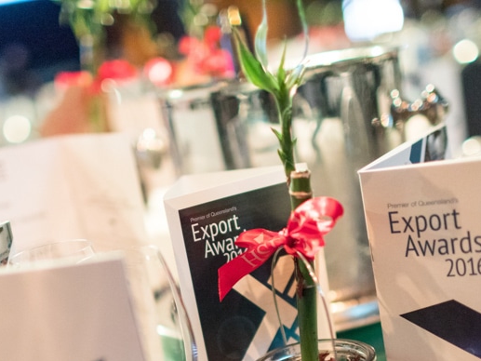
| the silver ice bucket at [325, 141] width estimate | 0.191 m. |
